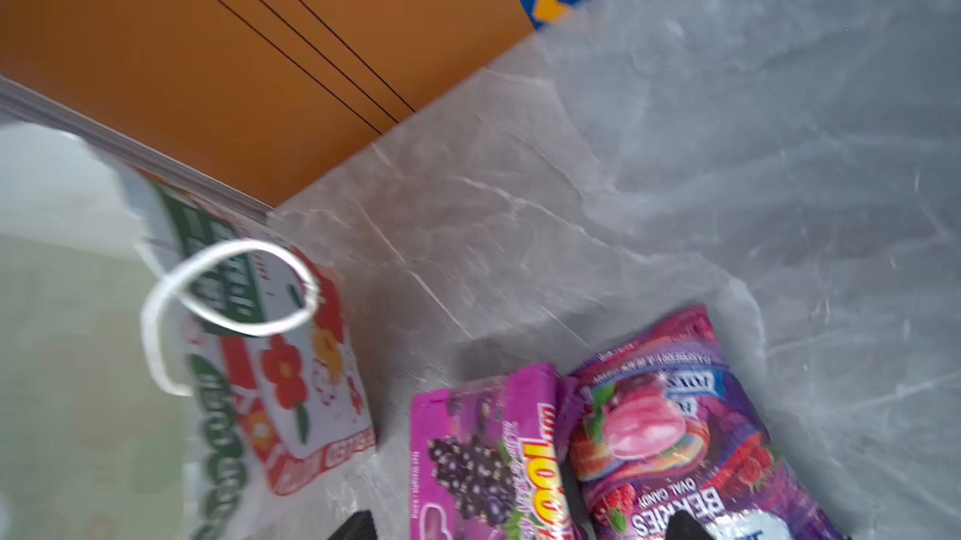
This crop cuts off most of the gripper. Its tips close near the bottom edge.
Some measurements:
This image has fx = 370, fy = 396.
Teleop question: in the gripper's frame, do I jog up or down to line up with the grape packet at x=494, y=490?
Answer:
Shift down.
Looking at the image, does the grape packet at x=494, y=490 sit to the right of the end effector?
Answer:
no
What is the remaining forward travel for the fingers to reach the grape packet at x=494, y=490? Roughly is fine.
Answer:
4 in from the fingertips.
